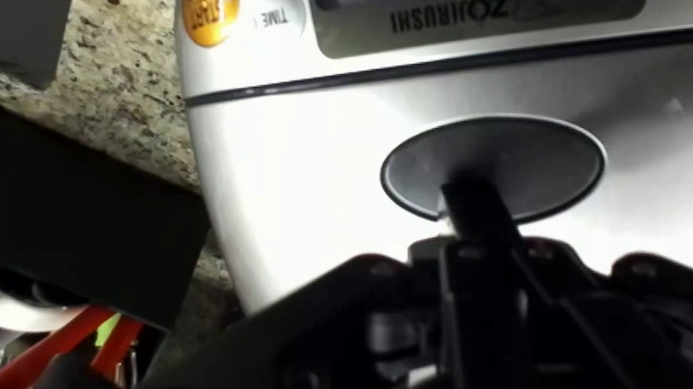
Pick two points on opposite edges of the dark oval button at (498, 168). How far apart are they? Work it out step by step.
Real size ~ 5.9 cm
Endpoints: (383, 164), (603, 172)
Apparent size = sqrt((603 - 383)**2 + (172 - 164)**2) = 220 px
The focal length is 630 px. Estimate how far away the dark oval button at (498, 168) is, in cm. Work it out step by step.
Depth = focal length * real size / apparent size = 630 * 5.9 / 220 = 16.9 cm
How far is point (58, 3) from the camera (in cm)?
39.4
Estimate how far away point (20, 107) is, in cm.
45.0
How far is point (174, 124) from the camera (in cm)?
44.0
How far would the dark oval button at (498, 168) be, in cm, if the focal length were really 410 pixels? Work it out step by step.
Depth = focal length * real size / apparent size = 410 * 5.9 / 220 = 11.0 cm
